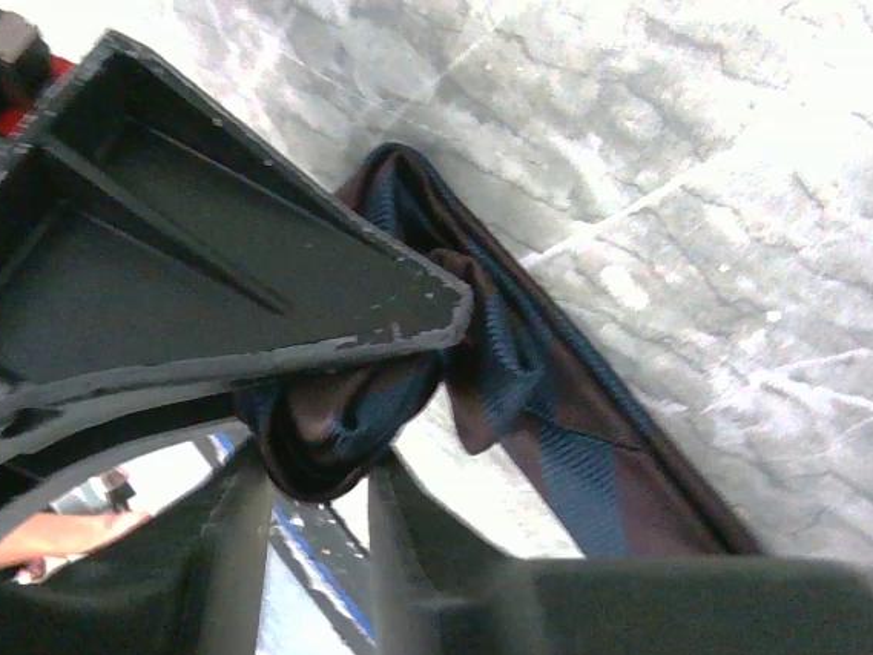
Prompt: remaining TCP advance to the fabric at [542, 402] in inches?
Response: 0.2 inches

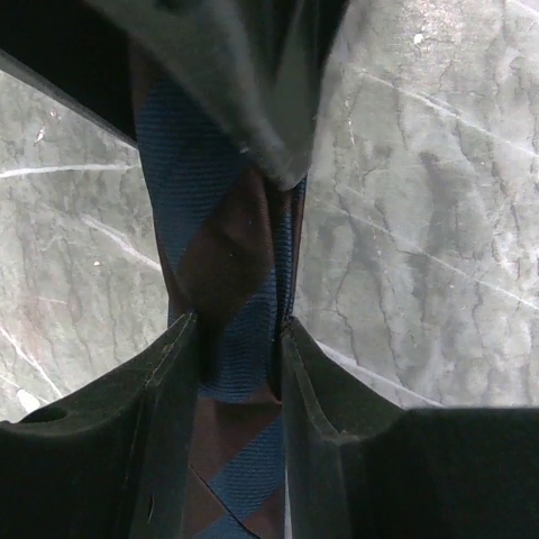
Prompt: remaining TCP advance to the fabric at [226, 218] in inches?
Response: 0.3 inches

